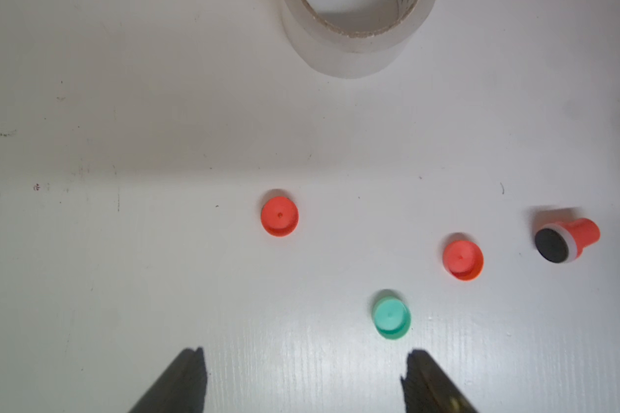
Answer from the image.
The lateral offset of the red cap near 278,212 from the gripper fingertips is 0.7 inches to the left.
Horizontally, the small green cap near 390,313 is offset from the gripper to the right.
